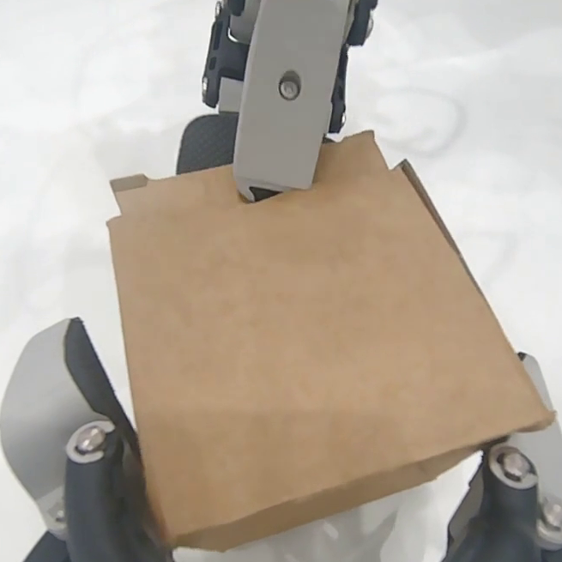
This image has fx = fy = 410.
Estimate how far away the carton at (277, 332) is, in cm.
9.1
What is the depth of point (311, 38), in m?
0.093
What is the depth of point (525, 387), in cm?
8.4
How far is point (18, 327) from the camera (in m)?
0.175
